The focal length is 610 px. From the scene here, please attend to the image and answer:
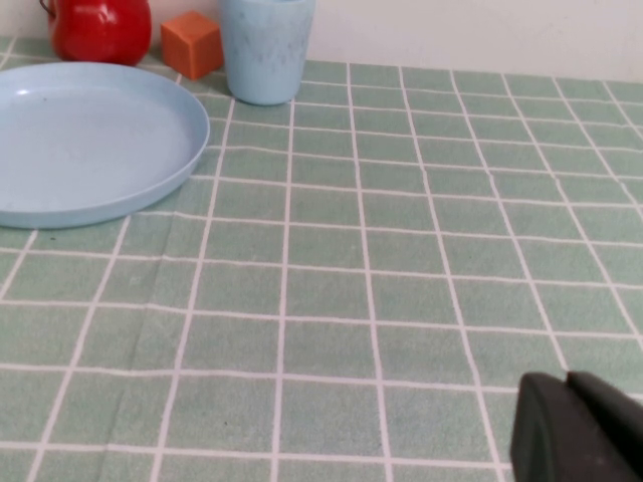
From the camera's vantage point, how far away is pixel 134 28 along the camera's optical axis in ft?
1.60

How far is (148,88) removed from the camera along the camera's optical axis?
18.83 inches

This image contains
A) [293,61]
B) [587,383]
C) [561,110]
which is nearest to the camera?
[587,383]

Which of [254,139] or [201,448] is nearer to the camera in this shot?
[201,448]

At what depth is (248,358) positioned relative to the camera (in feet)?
1.01

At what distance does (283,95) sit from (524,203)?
21.3cm

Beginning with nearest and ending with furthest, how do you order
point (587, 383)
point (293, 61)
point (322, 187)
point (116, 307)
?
1. point (587, 383)
2. point (116, 307)
3. point (322, 187)
4. point (293, 61)

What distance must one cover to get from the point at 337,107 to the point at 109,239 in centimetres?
24.0

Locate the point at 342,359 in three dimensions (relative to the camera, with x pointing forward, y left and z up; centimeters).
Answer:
(31.5, -1.5, -5.8)

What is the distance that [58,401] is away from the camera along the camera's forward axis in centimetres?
28.0

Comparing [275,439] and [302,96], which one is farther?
[302,96]

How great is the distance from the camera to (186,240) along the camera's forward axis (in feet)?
1.21

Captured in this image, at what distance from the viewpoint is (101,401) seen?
0.28 metres

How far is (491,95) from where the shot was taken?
1.845 feet

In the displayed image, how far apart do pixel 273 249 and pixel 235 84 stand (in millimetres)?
192

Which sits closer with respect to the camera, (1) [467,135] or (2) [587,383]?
(2) [587,383]

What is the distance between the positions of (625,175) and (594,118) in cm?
8.8

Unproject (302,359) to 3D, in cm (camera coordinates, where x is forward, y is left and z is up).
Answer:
(31.2, 0.6, -5.8)

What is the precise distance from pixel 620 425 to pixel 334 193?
33.8 cm

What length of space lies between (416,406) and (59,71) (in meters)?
0.37

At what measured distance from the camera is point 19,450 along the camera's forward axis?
26.1 centimetres

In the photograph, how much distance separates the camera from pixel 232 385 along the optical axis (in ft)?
0.97

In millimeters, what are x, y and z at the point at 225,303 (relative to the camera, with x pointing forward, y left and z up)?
(333, 48, -31)
